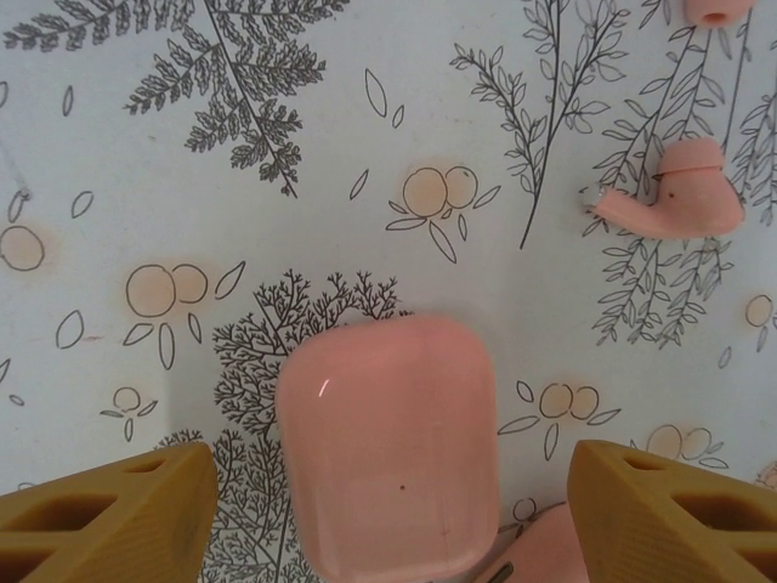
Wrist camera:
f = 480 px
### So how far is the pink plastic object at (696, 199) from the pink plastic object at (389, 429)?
80 millimeters

